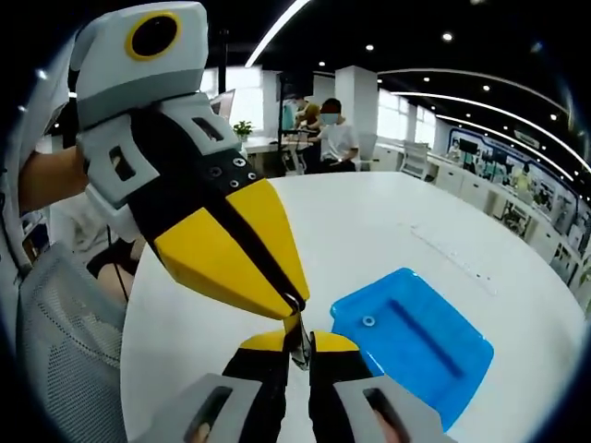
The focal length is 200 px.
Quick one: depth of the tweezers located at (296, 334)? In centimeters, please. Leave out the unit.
8.2

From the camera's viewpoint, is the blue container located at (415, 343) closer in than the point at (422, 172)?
Yes.

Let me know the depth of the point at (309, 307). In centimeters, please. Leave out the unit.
23.5

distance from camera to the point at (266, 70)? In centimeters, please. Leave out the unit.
294.2

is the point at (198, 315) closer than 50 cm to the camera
Yes.

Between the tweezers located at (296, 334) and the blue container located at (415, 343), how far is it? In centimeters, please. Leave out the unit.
19.0

